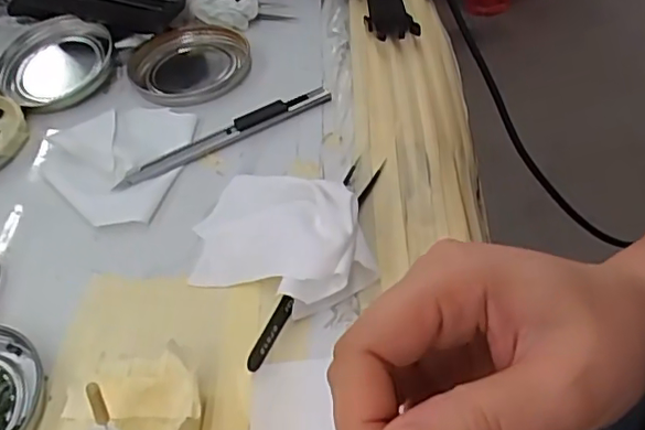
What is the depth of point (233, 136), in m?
0.36
